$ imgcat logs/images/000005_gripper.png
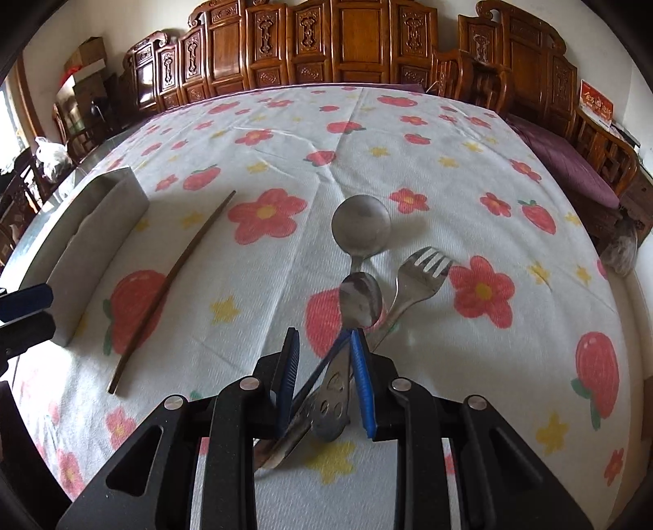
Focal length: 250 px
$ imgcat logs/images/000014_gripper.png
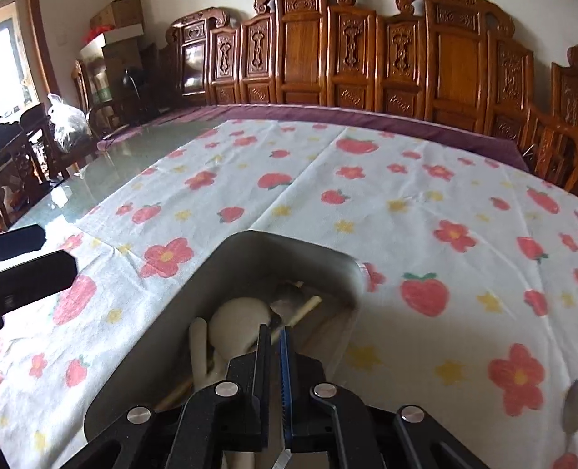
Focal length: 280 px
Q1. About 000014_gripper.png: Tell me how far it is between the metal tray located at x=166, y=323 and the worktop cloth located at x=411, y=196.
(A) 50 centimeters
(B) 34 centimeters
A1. B

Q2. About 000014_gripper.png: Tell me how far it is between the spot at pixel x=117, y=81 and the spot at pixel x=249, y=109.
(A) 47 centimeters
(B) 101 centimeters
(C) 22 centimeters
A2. B

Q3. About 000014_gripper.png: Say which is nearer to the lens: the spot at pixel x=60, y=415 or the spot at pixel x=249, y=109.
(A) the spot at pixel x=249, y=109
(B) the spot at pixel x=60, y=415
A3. B

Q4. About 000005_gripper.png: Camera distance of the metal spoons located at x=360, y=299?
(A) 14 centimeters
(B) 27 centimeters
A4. A

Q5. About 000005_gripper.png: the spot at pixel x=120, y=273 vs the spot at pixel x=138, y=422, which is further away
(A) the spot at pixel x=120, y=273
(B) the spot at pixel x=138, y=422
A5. A

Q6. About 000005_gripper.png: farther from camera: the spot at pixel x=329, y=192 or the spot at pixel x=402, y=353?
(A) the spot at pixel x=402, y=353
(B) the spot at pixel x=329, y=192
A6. B

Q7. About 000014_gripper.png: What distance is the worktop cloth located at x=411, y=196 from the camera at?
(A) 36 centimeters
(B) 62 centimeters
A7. A

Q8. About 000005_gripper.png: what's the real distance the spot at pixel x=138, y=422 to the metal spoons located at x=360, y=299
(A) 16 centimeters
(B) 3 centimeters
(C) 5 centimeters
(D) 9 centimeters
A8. A

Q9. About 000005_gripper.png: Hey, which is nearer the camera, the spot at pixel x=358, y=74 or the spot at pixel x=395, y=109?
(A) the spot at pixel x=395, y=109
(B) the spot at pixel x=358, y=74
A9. A

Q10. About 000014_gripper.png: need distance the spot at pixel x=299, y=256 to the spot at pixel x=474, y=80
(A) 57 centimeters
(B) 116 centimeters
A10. B

